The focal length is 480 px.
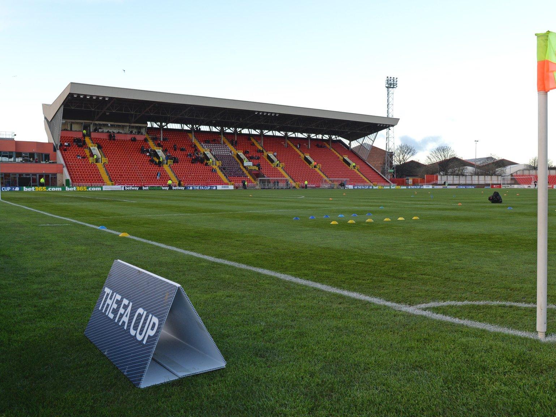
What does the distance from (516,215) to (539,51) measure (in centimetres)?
1286

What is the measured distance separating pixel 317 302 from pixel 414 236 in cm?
563

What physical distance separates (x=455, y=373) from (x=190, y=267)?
4143 millimetres

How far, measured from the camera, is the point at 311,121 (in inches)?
2523

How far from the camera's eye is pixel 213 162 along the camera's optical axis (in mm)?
56943

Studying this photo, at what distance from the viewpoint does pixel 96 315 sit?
3.52 m

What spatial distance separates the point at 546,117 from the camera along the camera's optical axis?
3158 mm

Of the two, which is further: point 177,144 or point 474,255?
point 177,144

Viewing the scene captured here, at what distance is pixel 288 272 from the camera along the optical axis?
19.1ft

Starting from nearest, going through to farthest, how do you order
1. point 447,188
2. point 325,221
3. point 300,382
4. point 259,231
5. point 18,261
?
point 300,382
point 18,261
point 259,231
point 325,221
point 447,188

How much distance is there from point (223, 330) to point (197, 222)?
378 inches

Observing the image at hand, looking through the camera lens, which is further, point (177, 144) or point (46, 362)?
point (177, 144)

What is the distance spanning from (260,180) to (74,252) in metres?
48.5

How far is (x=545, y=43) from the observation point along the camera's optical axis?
10.2ft

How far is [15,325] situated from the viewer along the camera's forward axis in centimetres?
373

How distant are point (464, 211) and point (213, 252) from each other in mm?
11713

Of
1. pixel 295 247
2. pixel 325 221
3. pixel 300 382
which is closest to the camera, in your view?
pixel 300 382

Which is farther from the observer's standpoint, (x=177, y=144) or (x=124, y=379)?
(x=177, y=144)

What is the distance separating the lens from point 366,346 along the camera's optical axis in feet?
10.3

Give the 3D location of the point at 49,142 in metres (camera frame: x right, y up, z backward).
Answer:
(-27.62, 8.05, -59.47)

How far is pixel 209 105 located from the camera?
170ft

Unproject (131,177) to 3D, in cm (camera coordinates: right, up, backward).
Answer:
(-1519, 326, -5058)

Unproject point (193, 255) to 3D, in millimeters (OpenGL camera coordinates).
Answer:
(-1252, -707, -7206)
